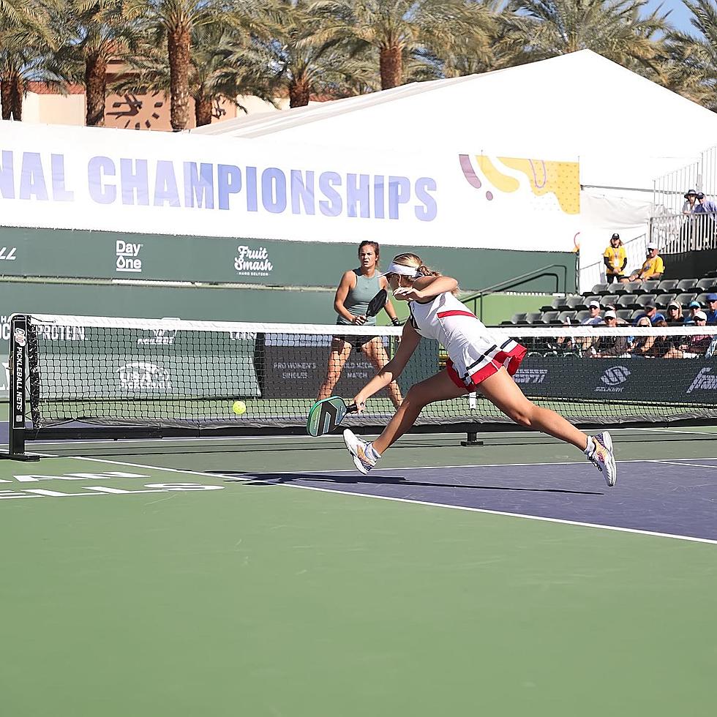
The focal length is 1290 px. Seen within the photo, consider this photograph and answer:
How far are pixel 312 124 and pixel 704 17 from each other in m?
20.0

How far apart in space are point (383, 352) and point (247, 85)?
3118 cm

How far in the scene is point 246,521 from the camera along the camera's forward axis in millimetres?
6898

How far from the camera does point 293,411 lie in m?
17.1

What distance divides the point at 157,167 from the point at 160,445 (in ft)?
30.9

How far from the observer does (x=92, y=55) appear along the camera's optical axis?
1549 inches

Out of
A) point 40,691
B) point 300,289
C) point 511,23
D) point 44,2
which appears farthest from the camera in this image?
point 511,23

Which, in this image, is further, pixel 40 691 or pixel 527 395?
pixel 527 395

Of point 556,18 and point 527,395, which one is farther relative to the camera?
point 556,18

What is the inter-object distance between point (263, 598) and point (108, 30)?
116ft

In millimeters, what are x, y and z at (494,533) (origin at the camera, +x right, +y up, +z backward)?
(679, -876, -6434)

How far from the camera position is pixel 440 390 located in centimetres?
827

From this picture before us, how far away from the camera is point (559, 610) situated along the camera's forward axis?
15.1 ft

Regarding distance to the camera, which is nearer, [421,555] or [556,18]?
[421,555]

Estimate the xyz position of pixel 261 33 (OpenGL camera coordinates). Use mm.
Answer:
(-2733, 9169, -36281)

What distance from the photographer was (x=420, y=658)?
12.8 feet

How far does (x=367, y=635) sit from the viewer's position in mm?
4215

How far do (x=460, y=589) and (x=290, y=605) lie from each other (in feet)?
2.36

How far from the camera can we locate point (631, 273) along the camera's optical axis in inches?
1034

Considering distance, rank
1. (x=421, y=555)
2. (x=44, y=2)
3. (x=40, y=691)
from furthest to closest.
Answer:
(x=44, y=2), (x=421, y=555), (x=40, y=691)

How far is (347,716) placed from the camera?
331cm

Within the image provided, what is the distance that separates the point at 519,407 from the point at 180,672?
4.42m

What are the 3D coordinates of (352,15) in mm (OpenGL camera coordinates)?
(-179, 9880, -37094)
